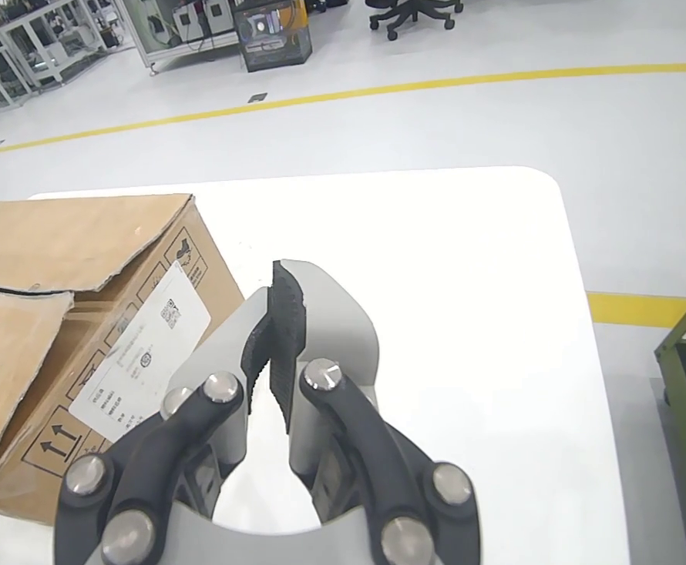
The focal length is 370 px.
Which is closer to the camera if you compare the surface at x=479, y=336 and the surface at x=186, y=88?
Answer:
The surface at x=479, y=336 is closer to the camera.
If you stretched a string from the surface at x=479, y=336 straight to the surface at x=186, y=299, how long would it be in centimetres?
Answer:
25.7cm
what is distance of the surface at x=43, y=301 to the camera
Give it in centimetres.
Answer:
Roughly 20.7cm from the viewpoint.
The surface at x=209, y=444 or the surface at x=24, y=352, which one's closer?
Answer:
The surface at x=209, y=444, it seems.
So how much further back is the surface at x=417, y=130 than the surface at x=186, y=299, then in centimetres?
Answer:
Just about 149.7cm.
Tell me how far it is between the surface at x=43, y=301 and the surface at x=24, y=352. Give it in centimetres.
Answer:
The distance is about 3.9cm.
